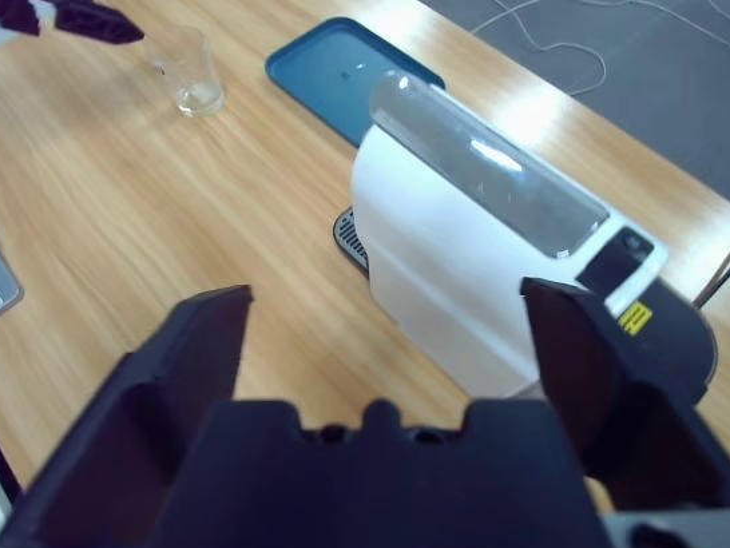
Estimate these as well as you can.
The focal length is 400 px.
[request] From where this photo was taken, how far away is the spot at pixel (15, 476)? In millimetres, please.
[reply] roughly 376 millimetres
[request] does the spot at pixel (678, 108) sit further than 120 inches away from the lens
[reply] nope
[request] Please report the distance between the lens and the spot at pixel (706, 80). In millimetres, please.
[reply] roughly 1644 millimetres
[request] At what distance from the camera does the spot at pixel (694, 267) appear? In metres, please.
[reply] roughly 0.445 metres
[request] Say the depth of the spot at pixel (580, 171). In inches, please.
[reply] roughly 20.2 inches
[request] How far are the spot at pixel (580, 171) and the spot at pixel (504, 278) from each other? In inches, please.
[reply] roughly 14.5 inches
